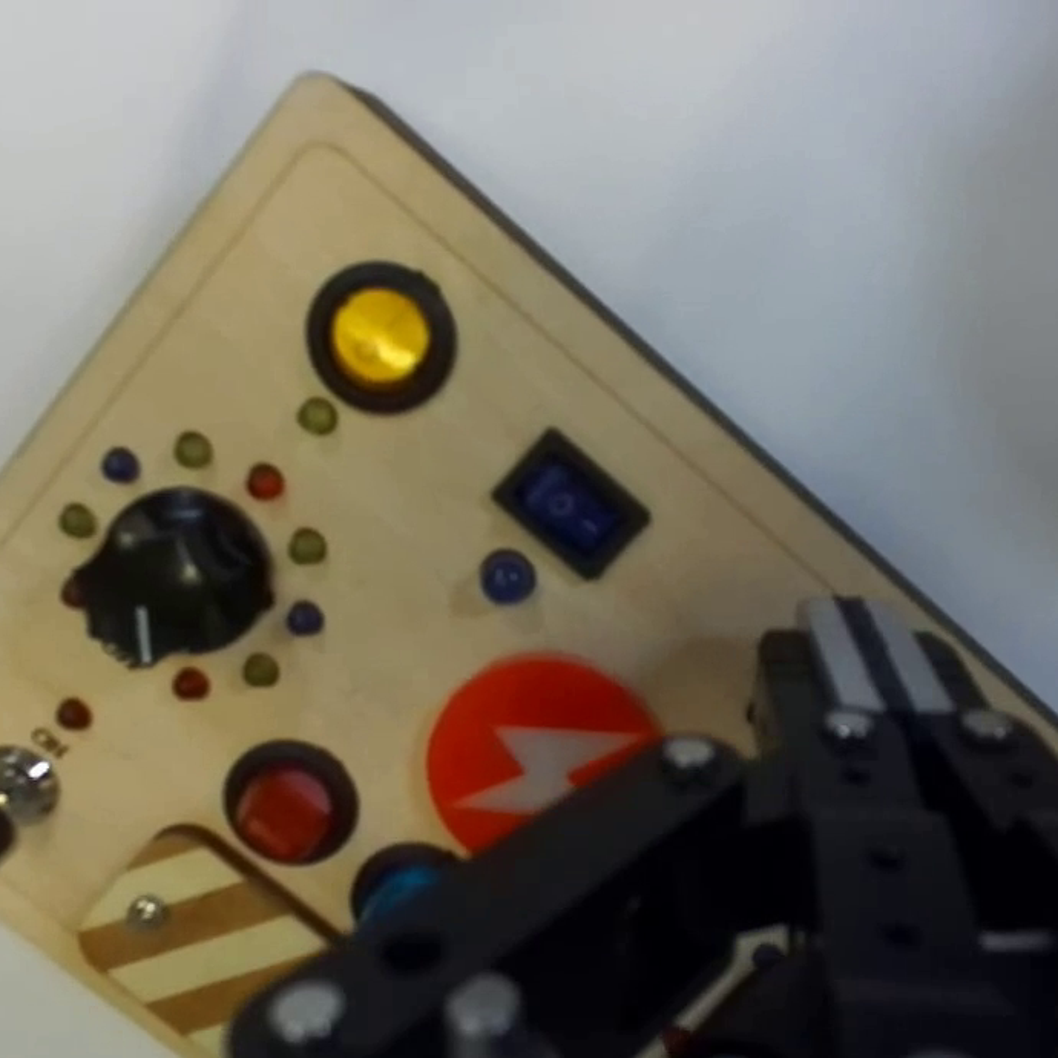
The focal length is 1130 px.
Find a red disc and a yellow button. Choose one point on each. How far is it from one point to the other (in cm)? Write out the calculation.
Red disc: pixel (538, 726), depth ≈ 18.1 cm
Yellow button: pixel (382, 335), depth ≈ 16.7 cm
Gap across the image ≈ 6.4 cm
Depth gap = 18.1 - 16.7 = 1.4 cm
Total distance = √(gap across the image² + depth gap²) = √(6.4² + 1.4²) = 6.6 cm
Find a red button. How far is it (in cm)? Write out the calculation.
Pixel: (287, 795)
Opposite edges: (243, 788), (327, 836)
Apparent size = √((327 - 243)² + (836 - 788)²) = 97 px
Real size ≈ 1.6 cm
Distance from the camera = focal length · real size / apparent size = 1130 · 1.6 / 97 = 18.6 cm
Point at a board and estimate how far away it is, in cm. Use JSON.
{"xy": [374, 557], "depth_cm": 17.7}
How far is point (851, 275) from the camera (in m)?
0.189
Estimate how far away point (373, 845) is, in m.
0.188
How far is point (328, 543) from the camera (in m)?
0.177
